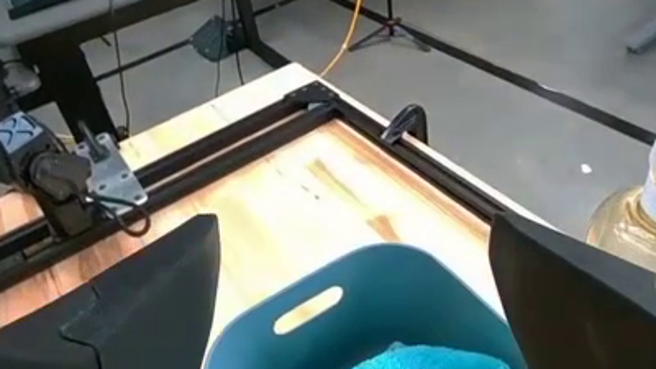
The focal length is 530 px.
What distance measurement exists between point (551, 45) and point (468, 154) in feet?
2.98

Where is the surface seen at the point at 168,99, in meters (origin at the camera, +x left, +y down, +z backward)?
(0.771, -0.413, -2.537)

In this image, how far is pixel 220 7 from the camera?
303.8 cm

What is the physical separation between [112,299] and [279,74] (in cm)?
83.5

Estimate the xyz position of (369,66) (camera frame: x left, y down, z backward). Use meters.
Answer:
(-0.201, -0.571, -2.553)

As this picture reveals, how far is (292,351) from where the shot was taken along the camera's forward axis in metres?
0.42

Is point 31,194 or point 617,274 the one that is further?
point 31,194

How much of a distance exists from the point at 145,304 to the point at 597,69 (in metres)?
2.56

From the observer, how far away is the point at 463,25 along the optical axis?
9.005 feet

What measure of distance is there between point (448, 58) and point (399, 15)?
1.851 ft

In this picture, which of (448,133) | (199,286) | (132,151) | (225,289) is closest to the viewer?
(199,286)

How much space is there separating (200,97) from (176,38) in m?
0.74

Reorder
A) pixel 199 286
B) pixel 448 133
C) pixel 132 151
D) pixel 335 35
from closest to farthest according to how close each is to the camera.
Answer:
pixel 199 286
pixel 132 151
pixel 448 133
pixel 335 35

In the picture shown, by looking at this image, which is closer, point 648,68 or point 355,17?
point 648,68

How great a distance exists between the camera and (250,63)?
8.867 ft

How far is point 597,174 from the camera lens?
5.974 ft

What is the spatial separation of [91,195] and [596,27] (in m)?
2.59

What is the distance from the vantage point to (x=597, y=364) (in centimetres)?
7.7

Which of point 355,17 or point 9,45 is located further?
point 355,17

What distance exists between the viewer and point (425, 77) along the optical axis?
2414 millimetres

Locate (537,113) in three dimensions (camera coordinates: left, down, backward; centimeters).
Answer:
(-82.2, -28.1, -211.1)

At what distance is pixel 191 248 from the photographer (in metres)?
0.09

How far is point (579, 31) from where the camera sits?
2.54m
